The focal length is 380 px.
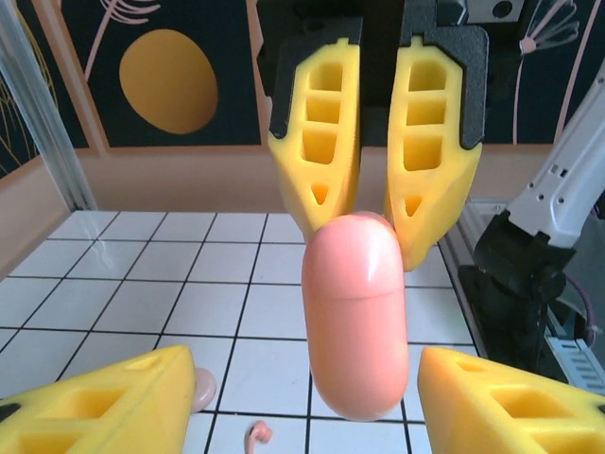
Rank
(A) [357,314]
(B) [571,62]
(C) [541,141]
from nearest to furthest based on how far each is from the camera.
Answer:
(A) [357,314], (B) [571,62], (C) [541,141]

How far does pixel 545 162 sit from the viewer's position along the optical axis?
1.229ft

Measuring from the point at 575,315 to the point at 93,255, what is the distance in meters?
0.732

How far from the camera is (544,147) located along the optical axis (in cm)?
67.4

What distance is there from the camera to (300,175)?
11.0 centimetres

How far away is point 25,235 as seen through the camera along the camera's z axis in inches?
26.93

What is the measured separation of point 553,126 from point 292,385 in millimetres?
623

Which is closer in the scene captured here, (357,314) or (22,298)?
(357,314)

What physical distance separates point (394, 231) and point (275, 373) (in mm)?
377

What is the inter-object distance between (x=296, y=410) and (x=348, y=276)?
0.366 m

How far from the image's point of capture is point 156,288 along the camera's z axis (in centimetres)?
56.3

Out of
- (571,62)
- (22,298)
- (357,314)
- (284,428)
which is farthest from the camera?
(571,62)

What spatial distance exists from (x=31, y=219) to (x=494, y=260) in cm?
78.2

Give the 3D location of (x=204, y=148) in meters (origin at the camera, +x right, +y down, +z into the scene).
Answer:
(-0.187, -0.158, 0.728)

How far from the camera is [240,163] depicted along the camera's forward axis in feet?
2.428

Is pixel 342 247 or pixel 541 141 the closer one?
pixel 342 247

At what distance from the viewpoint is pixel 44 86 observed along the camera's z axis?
2.214ft

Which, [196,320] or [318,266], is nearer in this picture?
[318,266]

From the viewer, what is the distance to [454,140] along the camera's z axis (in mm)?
105

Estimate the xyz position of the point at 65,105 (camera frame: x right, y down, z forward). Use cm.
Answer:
(-44.4, -23.3, 69.9)

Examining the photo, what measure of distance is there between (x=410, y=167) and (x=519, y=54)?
0.224ft

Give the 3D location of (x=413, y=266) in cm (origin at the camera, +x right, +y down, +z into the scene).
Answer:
(3.3, 1.1, 10.9)

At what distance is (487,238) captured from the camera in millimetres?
422
